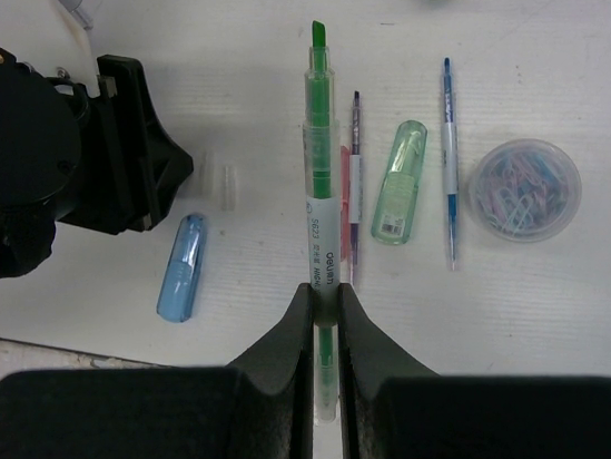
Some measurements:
The photo places pixel (x=62, y=134) at a depth of 203 mm.
Straight-line distance, pixel (x=164, y=187) to pixel (x=419, y=274): 185 mm.
Measured from the camera, the farther of pixel (x=436, y=337) and pixel (x=184, y=383) is pixel (x=436, y=337).
Pixel (x=419, y=274) sits 310 mm from the camera.
The range from the camera to pixel (x=254, y=54) is 331 mm.
Taking depth into account, pixel (x=368, y=276) and pixel (x=184, y=383) are 291 mm apart.
Along the camera's viewing axis, pixel (x=368, y=276) is 319 mm out.
The camera sees pixel (x=164, y=187) at a depth of 296 mm.
